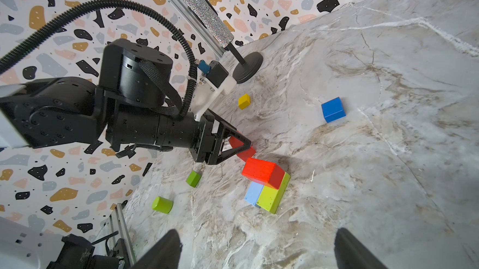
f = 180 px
Q1. Applying a synthetic depth-of-field filter focused right near the lens, which would lose more detail, the blue block at (333, 112) or the green cube at (193, 179)?
A1. The green cube

Q2. To reach the blue block at (333, 112) from the image centre, should the gripper move away from or towards the image's left edge?
A2. Away from

Q3. Scanning upward from the bottom edge of the image, which of the blue block at (333, 112) or the yellow cube at (270, 198) do you hit first?
A3. The yellow cube

Q4. From the camera's view, which way should the blue block at (333, 112) be slid if it is meant to get closer to the green cube at (193, 179) sideways: right or left?
A4. Left

Q5. If an ultrasonic sensor beside the lens pinged both, which echo would return first: the yellow cube at (270, 198) or the green cube at (193, 179)?
A5. The yellow cube

